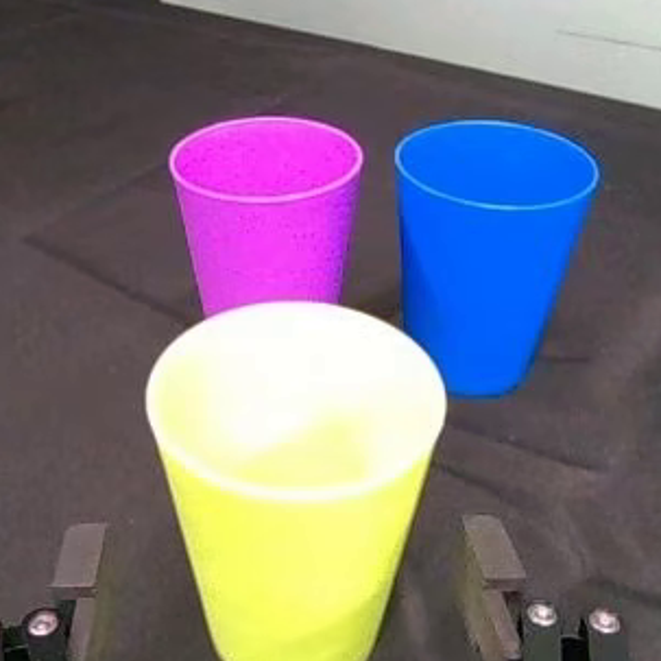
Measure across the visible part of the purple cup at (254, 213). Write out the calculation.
Physical span ≈ 5.6 cm
Endpoints: (183, 221), (356, 203)
Span in pixels = √((356 - 183)² + (221 - 203)²) = 174 px
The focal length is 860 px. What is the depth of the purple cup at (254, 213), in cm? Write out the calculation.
Depth = focal length · physical span / span in pixels = 860 · 5.6 / 174 = 27.7 cm
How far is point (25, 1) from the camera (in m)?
0.767
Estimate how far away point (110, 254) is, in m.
0.393
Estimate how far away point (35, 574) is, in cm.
24.5
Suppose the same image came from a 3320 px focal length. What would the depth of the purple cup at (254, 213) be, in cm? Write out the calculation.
Depth = focal length · physical span / span in pixels = 3320 · 5.6 / 174 = 106.9 cm
